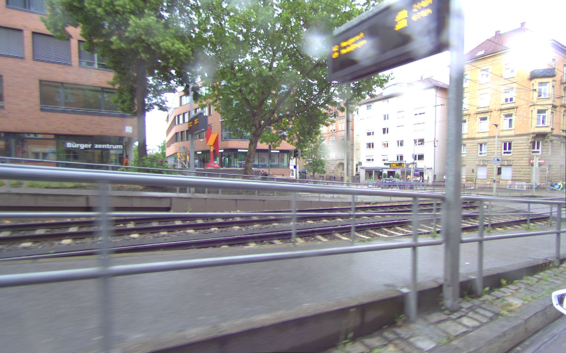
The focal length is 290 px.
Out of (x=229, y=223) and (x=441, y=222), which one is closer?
(x=229, y=223)

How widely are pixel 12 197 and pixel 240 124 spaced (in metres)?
18.7

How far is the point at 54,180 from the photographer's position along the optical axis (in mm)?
13719

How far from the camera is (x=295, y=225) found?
8396mm

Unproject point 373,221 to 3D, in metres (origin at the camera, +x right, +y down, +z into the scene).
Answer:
(2.80, 1.32, 9.17)

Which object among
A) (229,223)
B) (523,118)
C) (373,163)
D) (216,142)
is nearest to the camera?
(229,223)

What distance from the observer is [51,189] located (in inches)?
329

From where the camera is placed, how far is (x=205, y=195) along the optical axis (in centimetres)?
1066

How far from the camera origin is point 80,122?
22547 millimetres

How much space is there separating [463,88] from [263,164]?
151 ft

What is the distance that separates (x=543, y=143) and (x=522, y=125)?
3.56 metres

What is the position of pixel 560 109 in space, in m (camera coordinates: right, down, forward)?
(41.27, -9.94, 43.43)

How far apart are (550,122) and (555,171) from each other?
7841 millimetres

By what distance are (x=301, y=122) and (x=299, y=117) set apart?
1.68ft

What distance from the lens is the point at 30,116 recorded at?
68.8 ft

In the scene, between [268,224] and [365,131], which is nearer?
[268,224]

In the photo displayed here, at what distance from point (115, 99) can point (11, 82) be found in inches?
400

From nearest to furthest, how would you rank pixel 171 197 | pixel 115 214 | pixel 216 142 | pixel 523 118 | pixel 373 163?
1. pixel 115 214
2. pixel 171 197
3. pixel 216 142
4. pixel 523 118
5. pixel 373 163

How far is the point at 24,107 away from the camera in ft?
68.2

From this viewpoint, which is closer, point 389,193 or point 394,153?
point 389,193

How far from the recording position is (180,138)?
56357 millimetres

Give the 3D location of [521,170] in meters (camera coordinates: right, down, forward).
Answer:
(33.49, -1.14, 41.05)

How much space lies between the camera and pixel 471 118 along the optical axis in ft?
152
